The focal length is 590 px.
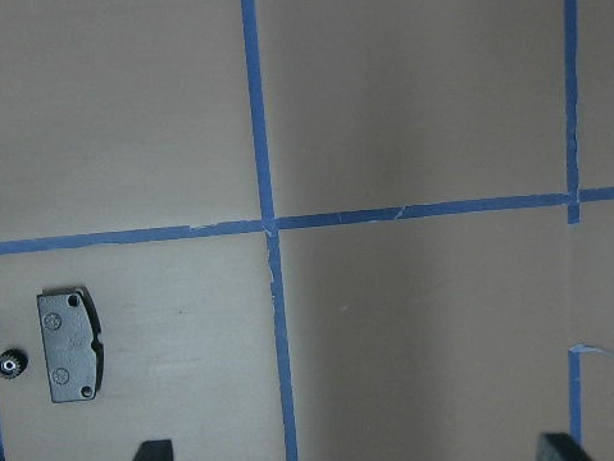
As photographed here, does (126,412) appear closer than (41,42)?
No

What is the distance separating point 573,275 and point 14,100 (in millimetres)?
459

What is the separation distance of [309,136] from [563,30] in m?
0.21

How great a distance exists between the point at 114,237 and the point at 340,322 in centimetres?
19.1

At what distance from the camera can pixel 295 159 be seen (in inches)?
18.21

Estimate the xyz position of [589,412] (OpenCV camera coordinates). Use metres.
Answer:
(0.237, 0.154, 0.499)

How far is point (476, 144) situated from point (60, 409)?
39.6 cm

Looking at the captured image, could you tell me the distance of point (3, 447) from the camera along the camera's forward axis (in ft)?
1.59

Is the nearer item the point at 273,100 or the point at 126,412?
the point at 273,100

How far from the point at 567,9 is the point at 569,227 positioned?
16.8cm

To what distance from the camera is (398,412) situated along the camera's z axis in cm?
49.4

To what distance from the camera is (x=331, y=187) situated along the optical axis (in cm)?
46.6

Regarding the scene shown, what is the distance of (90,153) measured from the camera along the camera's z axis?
1.497ft

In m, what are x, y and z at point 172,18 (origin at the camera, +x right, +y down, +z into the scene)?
(-0.101, -0.158, 0.445)

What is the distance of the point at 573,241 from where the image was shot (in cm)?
47.9

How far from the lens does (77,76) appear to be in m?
0.45

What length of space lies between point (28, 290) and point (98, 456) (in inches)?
5.88

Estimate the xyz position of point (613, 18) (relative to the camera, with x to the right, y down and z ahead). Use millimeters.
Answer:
(235, -163, 457)

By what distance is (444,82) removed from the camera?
459 millimetres

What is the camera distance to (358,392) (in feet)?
1.61
